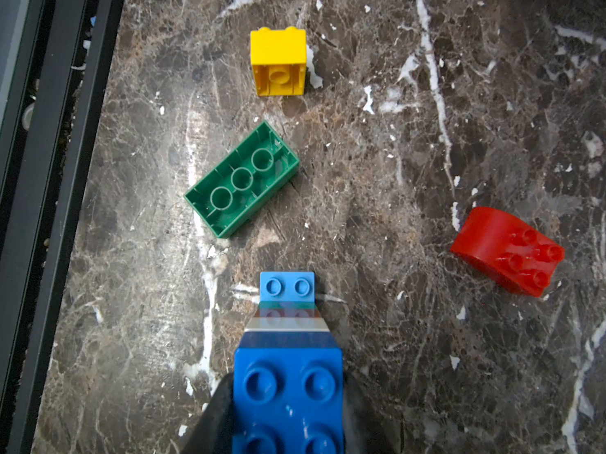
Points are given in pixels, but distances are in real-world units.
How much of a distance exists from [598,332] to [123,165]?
1.064 feet

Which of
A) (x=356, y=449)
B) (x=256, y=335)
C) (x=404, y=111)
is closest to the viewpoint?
(x=356, y=449)

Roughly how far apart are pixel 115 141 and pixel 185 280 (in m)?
0.100

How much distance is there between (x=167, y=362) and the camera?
0.170m

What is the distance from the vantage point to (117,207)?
0.175 meters

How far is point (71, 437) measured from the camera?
16.3cm

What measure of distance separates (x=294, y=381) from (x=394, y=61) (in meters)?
0.197

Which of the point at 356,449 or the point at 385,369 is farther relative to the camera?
the point at 385,369

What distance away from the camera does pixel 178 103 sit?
18.2 centimetres

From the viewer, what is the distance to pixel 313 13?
192 millimetres

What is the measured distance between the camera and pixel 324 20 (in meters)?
0.193

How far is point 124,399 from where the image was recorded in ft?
0.547

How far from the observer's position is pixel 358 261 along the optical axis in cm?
18.2

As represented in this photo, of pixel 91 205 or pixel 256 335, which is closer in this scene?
pixel 256 335

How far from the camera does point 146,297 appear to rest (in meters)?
0.172

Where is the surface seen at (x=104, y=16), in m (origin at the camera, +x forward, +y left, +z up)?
(0.184, 0.140, 0.138)

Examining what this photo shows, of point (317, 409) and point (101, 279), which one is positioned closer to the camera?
point (317, 409)

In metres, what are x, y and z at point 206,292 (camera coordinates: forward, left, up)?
(0.175, 0.063, -0.040)

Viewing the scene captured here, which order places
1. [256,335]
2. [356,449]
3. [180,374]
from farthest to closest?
[180,374]
[256,335]
[356,449]

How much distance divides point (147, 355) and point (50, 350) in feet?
0.214

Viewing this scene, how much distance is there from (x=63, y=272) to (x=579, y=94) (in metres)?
0.363

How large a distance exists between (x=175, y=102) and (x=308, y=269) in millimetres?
139

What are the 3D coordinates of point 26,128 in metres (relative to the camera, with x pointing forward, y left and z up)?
(0.178, 0.192, 0.064)
